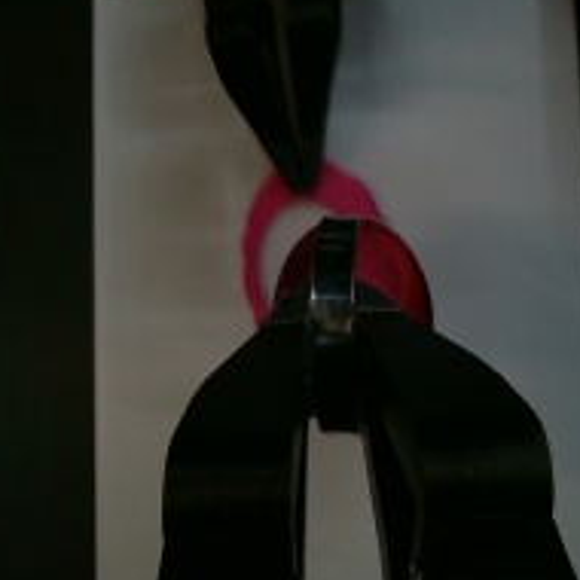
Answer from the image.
The spot at pixel [56, 181] is at a depth of 26.7 cm.
The straight-line distance between the spot at pixel [273, 389] and the spot at pixel [7, 297] is 24.2 cm.
Between the spot at pixel [7, 297] and the spot at pixel [273, 389], the one closer to the camera is the spot at pixel [273, 389].
The estimated depth of the spot at pixel [315, 203] from the camera is 24.8 cm.
